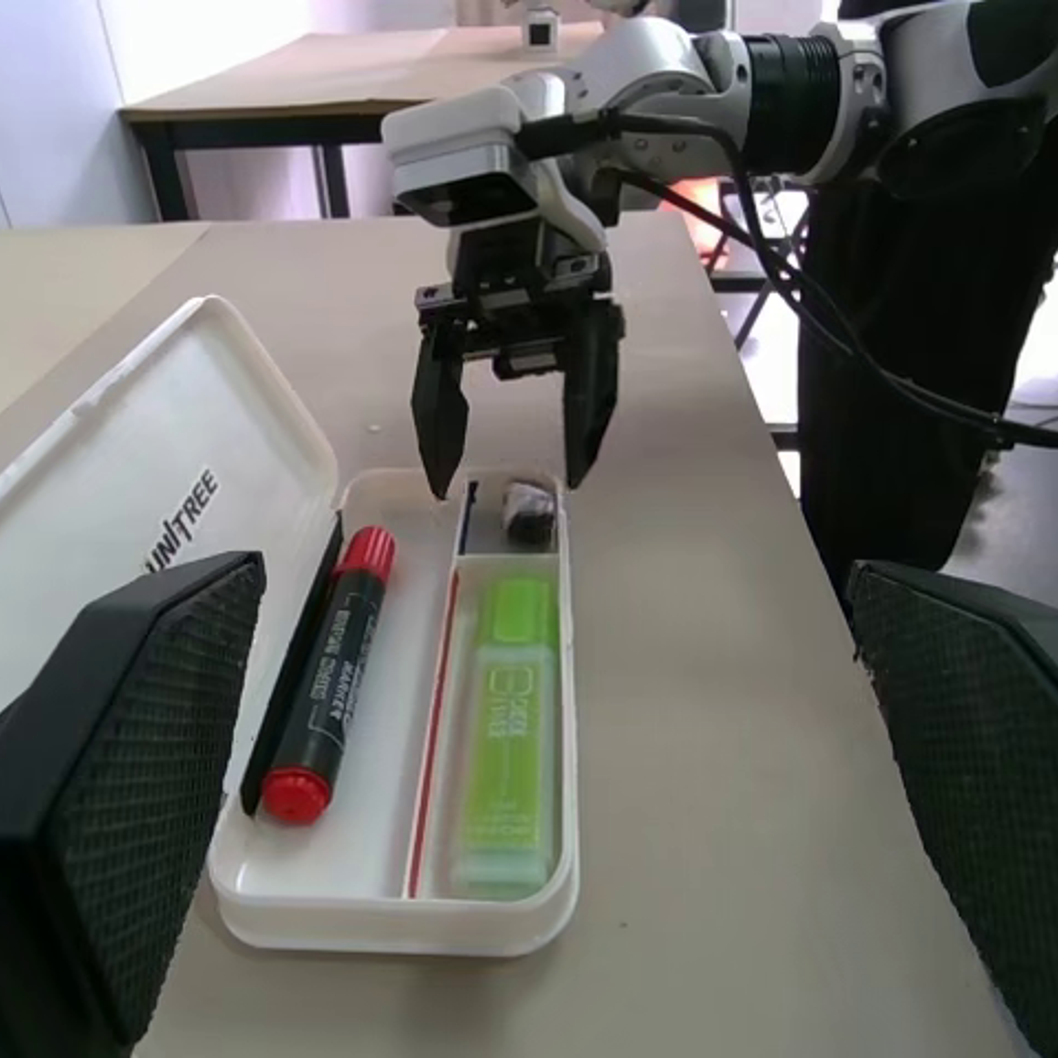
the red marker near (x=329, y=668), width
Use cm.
1.6cm
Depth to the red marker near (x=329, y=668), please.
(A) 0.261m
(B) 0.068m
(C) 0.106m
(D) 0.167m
A
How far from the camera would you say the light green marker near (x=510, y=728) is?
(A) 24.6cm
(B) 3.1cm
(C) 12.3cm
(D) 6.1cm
A
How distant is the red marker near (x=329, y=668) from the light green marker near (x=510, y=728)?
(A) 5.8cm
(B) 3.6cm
A
